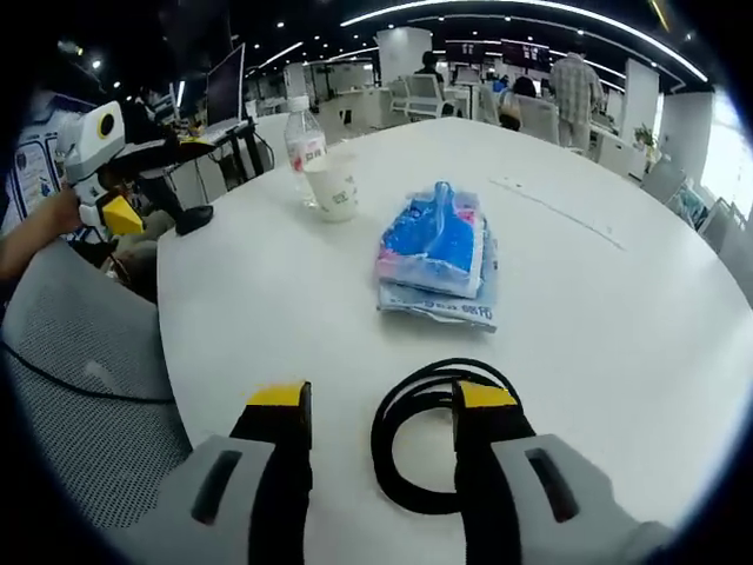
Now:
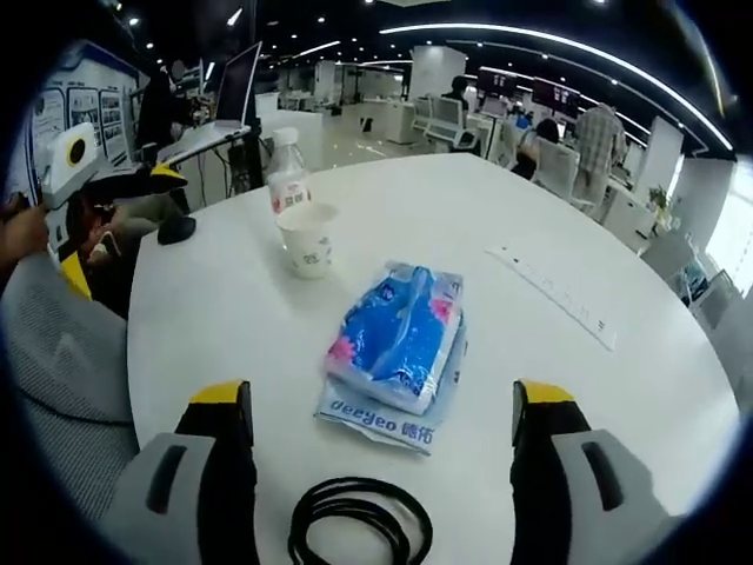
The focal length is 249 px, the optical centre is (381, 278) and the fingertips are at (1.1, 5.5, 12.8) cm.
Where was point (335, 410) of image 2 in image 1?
[396, 303]
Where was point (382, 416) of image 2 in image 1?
[441, 302]
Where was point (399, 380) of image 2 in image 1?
[447, 269]
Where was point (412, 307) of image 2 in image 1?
[443, 210]
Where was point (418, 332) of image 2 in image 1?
[452, 233]
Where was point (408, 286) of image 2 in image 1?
[433, 202]
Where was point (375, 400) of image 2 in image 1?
[430, 292]
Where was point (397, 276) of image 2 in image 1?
[420, 197]
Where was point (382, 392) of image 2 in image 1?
[435, 281]
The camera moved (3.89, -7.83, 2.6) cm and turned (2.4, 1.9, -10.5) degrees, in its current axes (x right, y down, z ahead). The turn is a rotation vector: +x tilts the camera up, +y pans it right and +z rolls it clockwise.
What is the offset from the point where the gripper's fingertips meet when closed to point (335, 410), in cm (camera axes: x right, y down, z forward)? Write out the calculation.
Match in image 1: (396, 303)
Lens distortion: too large to triangulate
Depth by eye ≈ 18.5 cm
Right of the camera ≈ -3.8 cm
Down from the camera ≈ 11.0 cm
From the fingertips = (right, down, depth) - fingertips = (-3.8, 11.0, 18.5) - (1.1, 5.5, 12.8) = (-4.9, 5.5, 5.7) cm
If I closed now, would that point be between the fingertips? no
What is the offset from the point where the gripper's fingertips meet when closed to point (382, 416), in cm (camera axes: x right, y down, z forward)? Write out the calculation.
Match in image 1: (441, 302)
Lens distortion: too large to triangulate
Depth by eye ≈ 19.0 cm
Right of the camera ≈ 0.1 cm
Down from the camera ≈ 11.8 cm
From the fingertips = (right, down, depth) - fingertips = (0.1, 11.8, 19.0) - (1.1, 5.5, 12.8) = (-1.0, 6.3, 6.2) cm
If I closed now, would that point be between the fingertips? no
